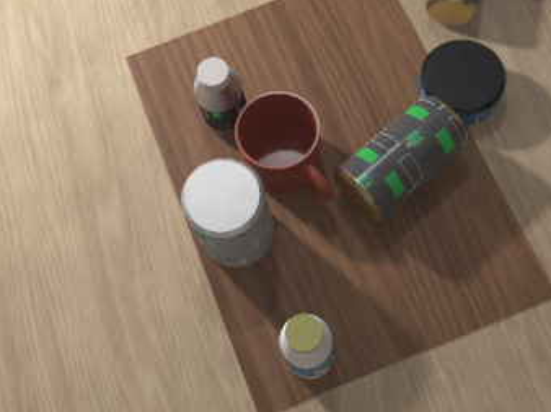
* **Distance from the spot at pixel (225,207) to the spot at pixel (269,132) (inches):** 6.4
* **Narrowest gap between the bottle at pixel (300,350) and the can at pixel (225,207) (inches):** 3.2
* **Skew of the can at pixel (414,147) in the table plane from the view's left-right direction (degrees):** 41
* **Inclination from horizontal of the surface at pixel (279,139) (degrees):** 0
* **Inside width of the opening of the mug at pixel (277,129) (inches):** 3.0
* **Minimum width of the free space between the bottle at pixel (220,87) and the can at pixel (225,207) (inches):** 2.7
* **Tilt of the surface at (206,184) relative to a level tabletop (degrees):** 0
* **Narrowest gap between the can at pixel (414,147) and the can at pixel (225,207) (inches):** 2.8
